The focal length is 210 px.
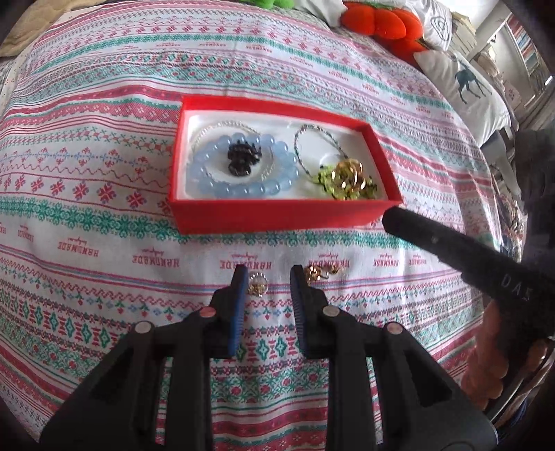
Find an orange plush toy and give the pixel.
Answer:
(377, 24)

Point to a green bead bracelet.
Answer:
(320, 180)

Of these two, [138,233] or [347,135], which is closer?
[138,233]

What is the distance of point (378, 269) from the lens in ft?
0.608

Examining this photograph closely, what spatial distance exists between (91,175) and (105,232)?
0.053 metres

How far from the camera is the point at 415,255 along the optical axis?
0.694 ft

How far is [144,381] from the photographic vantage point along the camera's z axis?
0.137 ft

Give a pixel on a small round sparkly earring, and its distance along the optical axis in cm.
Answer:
[257,284], 15.4 cm

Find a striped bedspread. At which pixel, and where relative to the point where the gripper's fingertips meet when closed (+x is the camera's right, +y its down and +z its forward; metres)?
(103, 243), offset (-0.123, -0.017, -0.006)

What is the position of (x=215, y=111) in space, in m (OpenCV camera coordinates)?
(-0.041, -0.084, 0.150)

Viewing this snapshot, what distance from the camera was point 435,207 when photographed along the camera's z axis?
0.848 feet

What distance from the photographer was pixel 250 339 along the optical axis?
13.5cm

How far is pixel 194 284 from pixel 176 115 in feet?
0.528

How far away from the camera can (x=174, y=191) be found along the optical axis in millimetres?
108

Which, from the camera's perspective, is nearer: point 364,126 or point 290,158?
point 290,158

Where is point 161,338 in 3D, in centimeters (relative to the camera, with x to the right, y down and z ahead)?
(-4.0, 4.5, 6.3)

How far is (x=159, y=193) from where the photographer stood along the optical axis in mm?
155

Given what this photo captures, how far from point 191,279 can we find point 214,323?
0.244 ft

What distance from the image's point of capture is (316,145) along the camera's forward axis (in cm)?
17.3

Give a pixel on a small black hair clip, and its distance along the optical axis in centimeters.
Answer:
(242, 160), 13.9 centimeters

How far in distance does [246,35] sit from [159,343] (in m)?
0.375

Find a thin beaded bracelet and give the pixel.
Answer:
(312, 138)

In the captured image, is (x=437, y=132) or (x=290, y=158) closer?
(x=290, y=158)
